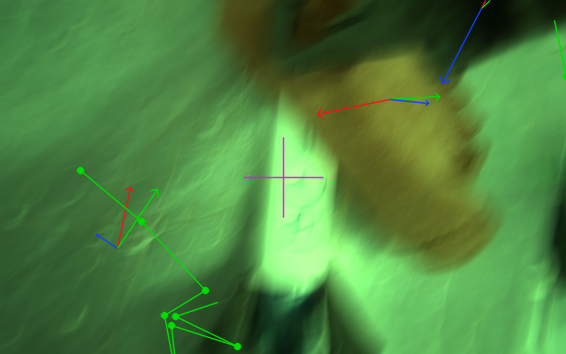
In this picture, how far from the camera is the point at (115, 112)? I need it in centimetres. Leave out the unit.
10.4
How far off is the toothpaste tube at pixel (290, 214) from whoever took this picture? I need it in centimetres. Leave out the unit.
8.9
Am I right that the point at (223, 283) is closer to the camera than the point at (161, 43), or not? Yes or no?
Yes.
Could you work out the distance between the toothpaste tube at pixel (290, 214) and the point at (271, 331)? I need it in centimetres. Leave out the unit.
4.2
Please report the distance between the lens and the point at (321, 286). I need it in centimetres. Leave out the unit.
8.5
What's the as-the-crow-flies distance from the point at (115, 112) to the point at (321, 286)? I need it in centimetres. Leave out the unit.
13.0
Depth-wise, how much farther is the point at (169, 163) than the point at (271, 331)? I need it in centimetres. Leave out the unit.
2.9
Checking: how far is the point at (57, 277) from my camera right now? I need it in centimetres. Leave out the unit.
8.2
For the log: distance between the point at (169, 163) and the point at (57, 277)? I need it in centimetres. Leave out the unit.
6.0
